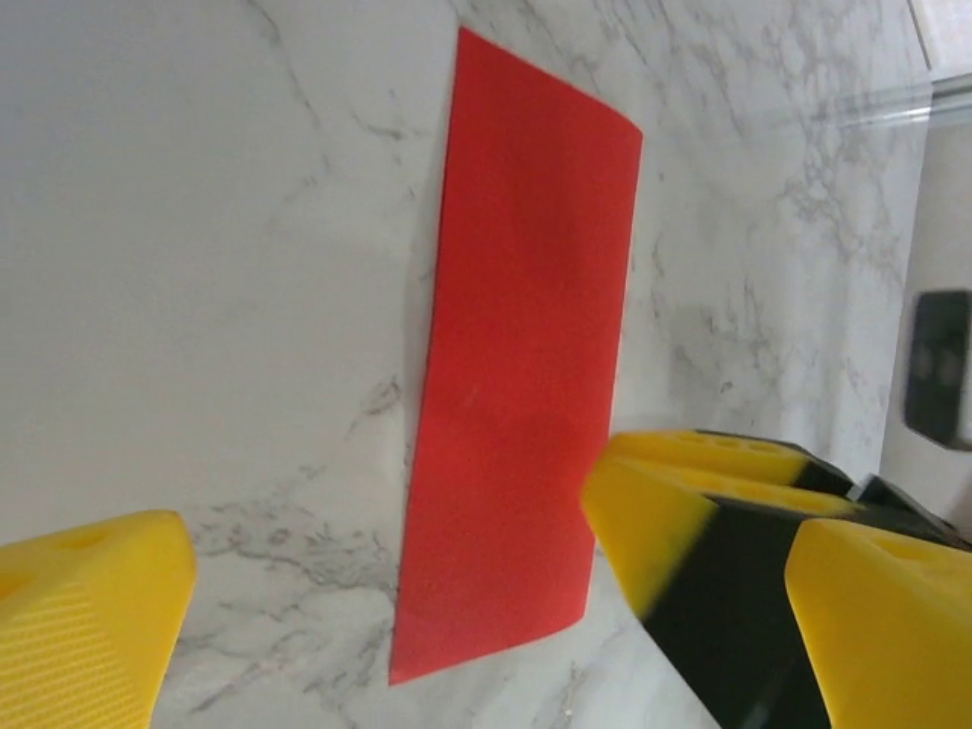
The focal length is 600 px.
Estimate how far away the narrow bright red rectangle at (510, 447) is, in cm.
20.6
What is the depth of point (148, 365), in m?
0.121
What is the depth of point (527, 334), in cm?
20.4
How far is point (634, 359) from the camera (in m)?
0.254
